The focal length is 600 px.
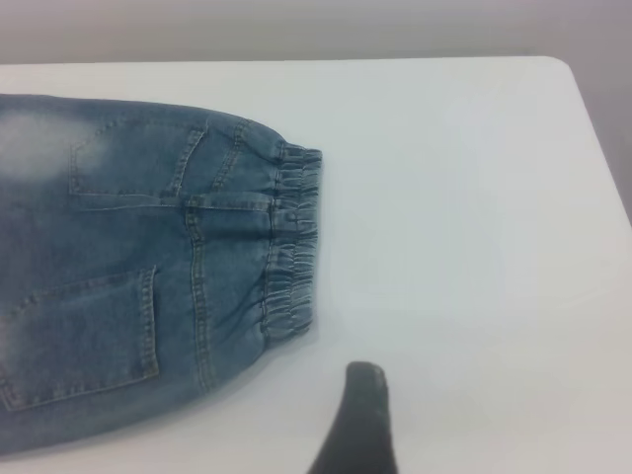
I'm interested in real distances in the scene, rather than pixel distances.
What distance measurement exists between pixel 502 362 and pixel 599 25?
0.496m

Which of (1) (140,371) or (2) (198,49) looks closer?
(1) (140,371)

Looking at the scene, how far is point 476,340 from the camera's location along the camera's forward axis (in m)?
0.491

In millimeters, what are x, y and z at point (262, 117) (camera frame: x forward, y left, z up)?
(677, 55, 141)

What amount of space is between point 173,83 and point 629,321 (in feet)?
1.791

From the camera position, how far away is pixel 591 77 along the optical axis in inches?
31.76

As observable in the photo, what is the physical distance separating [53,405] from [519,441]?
13.54 inches

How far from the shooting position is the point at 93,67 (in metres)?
0.749

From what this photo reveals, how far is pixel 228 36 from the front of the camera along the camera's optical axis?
0.807 metres

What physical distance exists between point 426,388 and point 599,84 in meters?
0.561

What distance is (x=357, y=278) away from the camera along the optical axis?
53.2 centimetres

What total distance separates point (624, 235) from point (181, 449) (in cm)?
42.9

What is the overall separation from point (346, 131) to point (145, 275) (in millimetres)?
273

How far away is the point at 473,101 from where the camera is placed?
67.7cm

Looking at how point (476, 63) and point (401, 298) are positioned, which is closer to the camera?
point (401, 298)

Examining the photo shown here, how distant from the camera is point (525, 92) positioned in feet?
2.243

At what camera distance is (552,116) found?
25.89 inches

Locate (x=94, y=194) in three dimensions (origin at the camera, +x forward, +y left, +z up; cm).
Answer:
(57.5, 20.6, 4.6)

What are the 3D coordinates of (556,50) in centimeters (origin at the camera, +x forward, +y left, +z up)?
(78.2, -31.6, 24.7)

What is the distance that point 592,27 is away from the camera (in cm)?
74.9
